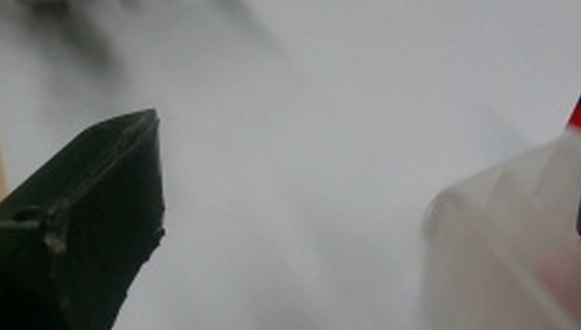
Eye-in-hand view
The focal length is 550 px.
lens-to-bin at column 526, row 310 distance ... 0.131 meters
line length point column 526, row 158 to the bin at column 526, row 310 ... 0.080 meters
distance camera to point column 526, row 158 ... 0.196 meters
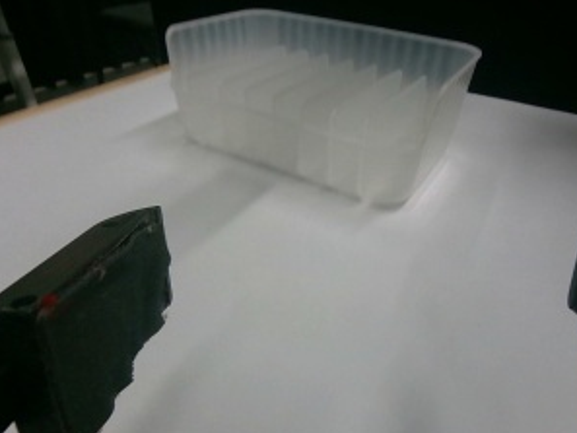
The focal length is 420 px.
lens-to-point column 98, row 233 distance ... 0.081 meters
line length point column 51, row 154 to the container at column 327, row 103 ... 0.237 meters
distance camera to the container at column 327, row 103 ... 0.305 meters
